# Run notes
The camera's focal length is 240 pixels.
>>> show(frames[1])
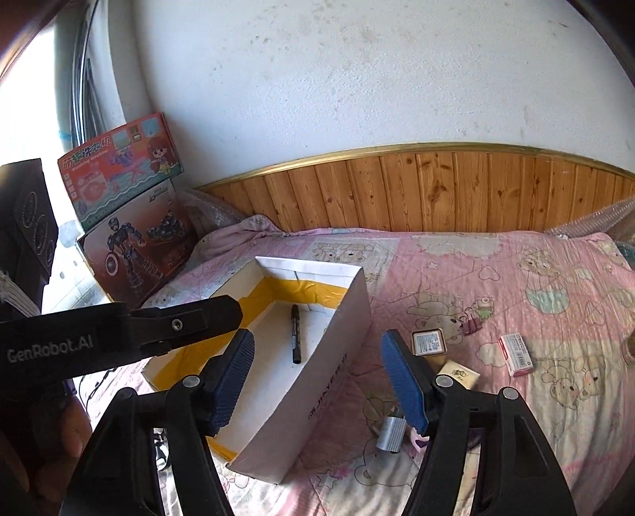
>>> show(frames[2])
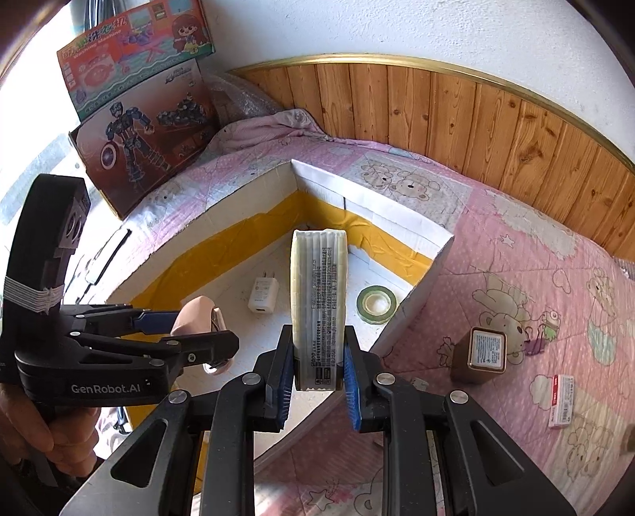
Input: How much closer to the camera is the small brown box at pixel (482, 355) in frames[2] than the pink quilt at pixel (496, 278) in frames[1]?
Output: 20.9cm
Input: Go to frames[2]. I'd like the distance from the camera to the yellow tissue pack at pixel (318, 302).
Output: 10.4cm
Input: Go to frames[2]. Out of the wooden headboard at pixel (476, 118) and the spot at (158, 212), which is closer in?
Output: the wooden headboard at pixel (476, 118)
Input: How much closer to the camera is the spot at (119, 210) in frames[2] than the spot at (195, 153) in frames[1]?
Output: 24.7cm
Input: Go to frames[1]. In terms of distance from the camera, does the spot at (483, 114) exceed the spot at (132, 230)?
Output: no
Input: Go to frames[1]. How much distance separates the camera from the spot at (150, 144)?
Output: 67.4cm
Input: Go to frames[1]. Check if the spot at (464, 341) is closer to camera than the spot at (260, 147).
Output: yes
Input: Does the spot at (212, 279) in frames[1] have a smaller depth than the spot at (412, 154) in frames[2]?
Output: no
